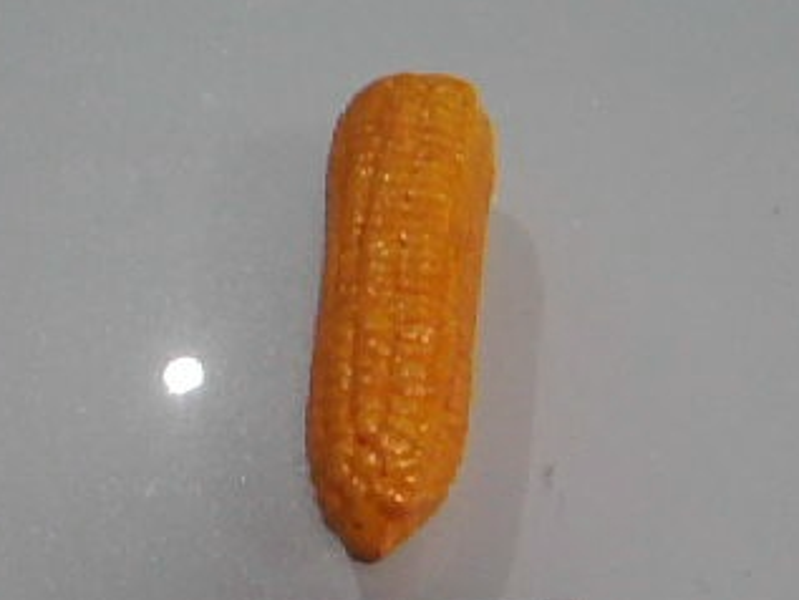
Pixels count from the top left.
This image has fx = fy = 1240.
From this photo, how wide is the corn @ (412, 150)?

4 centimeters

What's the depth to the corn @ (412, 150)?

31 centimeters

